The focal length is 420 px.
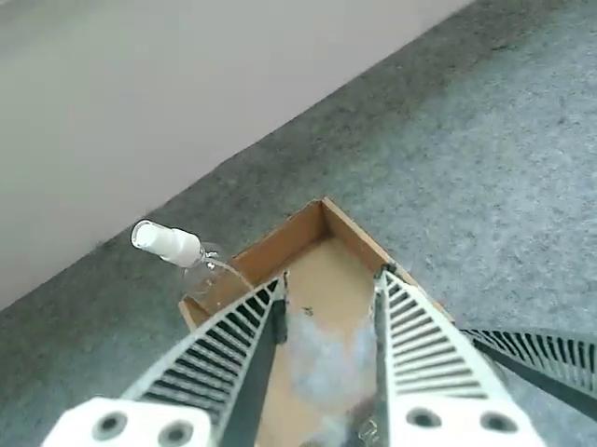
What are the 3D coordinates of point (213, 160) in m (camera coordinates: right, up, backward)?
(-0.094, 0.069, -0.469)

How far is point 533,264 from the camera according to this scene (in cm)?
31.1

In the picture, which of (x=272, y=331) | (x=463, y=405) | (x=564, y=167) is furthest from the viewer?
(x=564, y=167)

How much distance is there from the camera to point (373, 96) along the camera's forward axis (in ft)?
1.49

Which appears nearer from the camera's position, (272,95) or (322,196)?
(322,196)

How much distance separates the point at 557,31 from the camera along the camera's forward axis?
42.9 centimetres

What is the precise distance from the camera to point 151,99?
1.296ft

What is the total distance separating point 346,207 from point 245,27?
196 millimetres

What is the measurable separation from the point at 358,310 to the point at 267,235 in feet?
0.31

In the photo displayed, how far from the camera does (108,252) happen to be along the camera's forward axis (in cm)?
43.7

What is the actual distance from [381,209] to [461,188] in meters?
0.07

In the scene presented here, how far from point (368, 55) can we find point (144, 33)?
262 mm

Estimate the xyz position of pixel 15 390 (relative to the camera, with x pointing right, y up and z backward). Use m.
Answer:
(-0.254, -0.151, -0.378)

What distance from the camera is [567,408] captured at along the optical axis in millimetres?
258

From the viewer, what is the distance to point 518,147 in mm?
368

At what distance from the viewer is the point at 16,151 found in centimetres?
35.7

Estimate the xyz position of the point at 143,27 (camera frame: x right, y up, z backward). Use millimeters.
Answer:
(-129, 163, -353)

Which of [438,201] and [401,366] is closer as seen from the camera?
[401,366]

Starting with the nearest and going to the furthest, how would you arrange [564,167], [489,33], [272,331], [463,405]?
[463,405]
[272,331]
[564,167]
[489,33]

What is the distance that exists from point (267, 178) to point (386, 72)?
181mm

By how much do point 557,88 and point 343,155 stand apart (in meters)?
0.20

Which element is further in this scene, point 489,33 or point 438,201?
point 489,33

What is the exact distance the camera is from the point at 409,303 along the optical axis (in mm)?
109
